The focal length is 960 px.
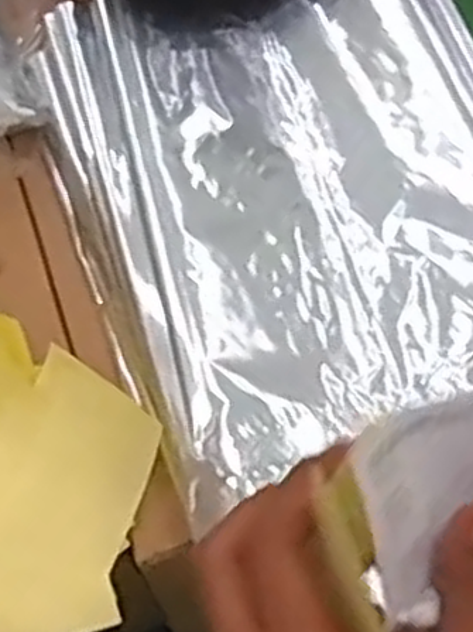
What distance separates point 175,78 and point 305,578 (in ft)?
0.983

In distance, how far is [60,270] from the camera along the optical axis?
1.640 feet

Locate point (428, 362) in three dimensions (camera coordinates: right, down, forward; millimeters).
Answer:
(85, 19, 442)

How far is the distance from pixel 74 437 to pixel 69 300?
0.245ft

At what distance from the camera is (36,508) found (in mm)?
445

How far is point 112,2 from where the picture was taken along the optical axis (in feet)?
1.706

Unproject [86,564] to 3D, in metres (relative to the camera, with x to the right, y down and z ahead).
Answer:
(-0.066, 0.106, 0.439)

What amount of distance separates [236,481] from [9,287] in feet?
0.535

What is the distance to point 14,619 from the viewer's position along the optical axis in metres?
0.424

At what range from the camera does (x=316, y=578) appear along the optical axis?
0.951 feet

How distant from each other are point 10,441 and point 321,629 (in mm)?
214

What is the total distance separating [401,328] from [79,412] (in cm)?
15.3

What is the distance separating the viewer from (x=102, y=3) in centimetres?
52.2

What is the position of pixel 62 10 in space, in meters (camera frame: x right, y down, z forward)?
(-0.097, -0.170, 0.517)

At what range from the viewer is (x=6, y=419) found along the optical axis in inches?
17.91

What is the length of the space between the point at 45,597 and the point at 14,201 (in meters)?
0.203

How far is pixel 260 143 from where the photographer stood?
1.634 feet

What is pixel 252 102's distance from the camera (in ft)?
1.667
